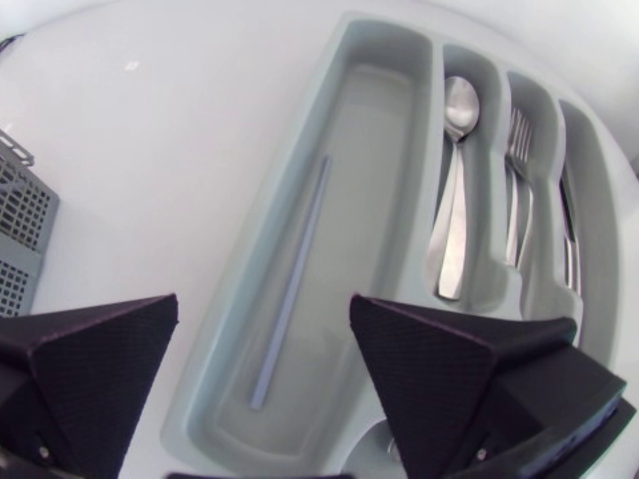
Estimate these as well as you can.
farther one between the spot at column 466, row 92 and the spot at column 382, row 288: The spot at column 466, row 92
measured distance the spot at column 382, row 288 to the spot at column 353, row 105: 15.9 cm
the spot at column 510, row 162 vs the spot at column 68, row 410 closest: The spot at column 68, row 410
